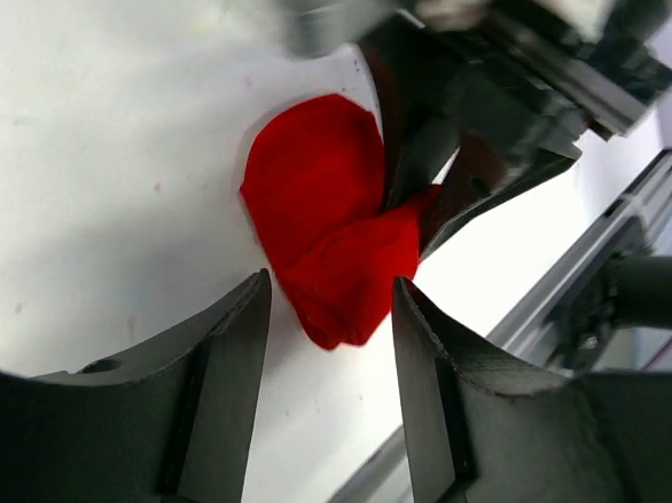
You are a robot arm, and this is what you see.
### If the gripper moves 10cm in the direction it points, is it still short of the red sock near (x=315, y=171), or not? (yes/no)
no

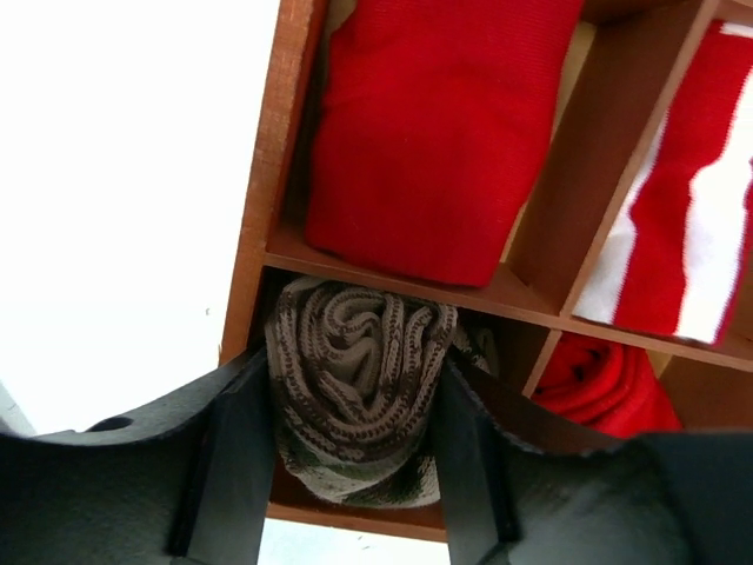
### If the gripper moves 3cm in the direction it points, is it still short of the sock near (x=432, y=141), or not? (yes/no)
no

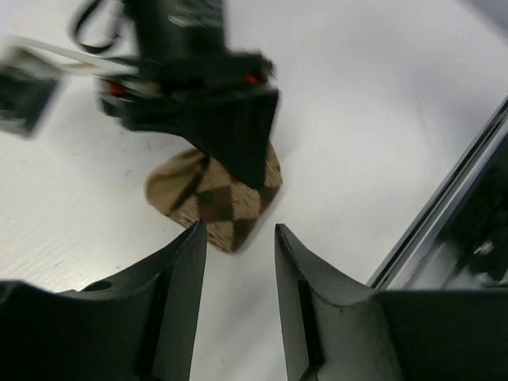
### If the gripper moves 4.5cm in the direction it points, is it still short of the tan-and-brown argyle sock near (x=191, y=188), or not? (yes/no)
yes

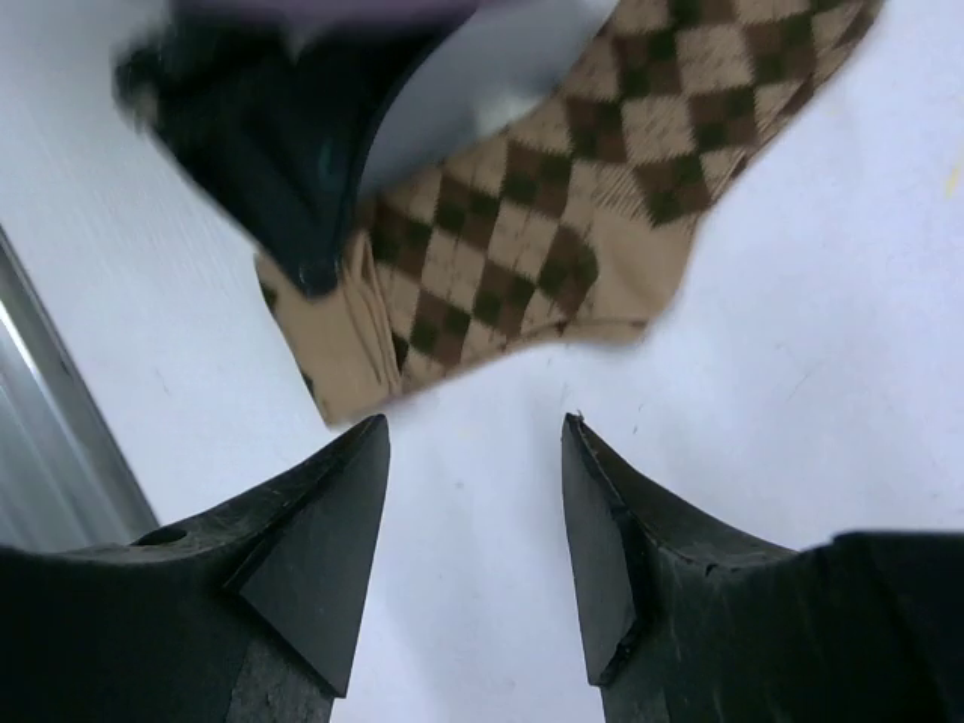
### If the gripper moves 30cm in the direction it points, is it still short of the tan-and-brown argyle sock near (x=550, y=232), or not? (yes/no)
no

